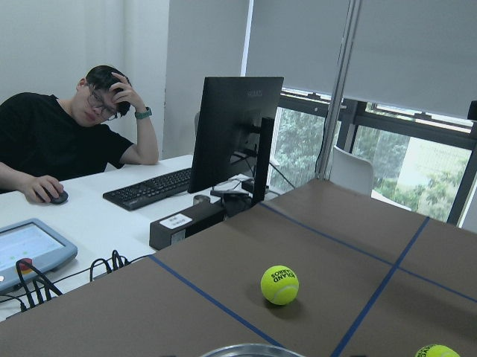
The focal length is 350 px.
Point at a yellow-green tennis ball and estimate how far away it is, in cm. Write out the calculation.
Position in the image: (279, 284)
Edge pixels: (279, 265), (279, 304)
Apparent span = 304 - 265 = 39 px
Real span: about 7.4 cm
Distance = focal length * real span / apparent span = 350 * 7.4 / 39 = 66.4 cm
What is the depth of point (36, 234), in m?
0.919
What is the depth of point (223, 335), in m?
0.562
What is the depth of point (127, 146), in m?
1.508
